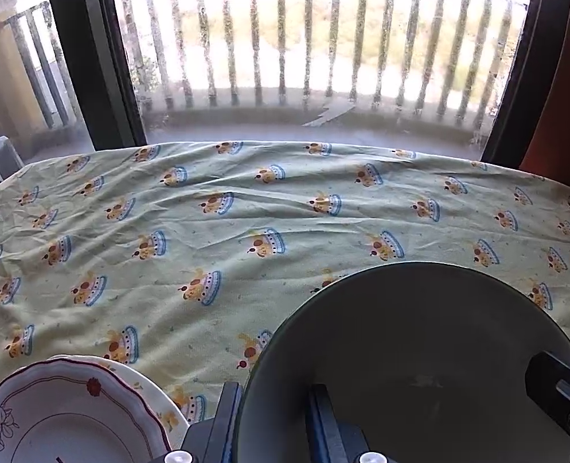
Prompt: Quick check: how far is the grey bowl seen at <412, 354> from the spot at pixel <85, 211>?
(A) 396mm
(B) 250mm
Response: A

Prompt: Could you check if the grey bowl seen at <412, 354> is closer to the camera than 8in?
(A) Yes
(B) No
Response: A

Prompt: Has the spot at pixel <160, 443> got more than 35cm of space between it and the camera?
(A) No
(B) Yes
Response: A

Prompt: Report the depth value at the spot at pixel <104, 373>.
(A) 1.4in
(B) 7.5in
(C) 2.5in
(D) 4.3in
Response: B

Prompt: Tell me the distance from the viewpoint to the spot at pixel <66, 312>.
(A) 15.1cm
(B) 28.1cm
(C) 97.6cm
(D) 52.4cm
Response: B

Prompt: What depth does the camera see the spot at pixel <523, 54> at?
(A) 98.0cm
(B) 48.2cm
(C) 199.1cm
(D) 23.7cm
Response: B

